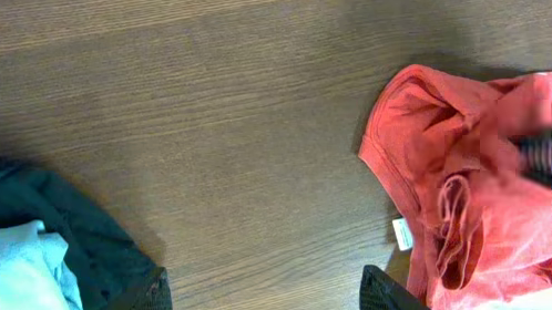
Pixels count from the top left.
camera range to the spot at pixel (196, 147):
0.344 m
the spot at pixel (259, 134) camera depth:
0.353 m
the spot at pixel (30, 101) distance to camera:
0.321 m
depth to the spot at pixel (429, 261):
0.358 m
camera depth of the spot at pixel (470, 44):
0.382 m
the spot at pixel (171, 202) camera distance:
0.342 m
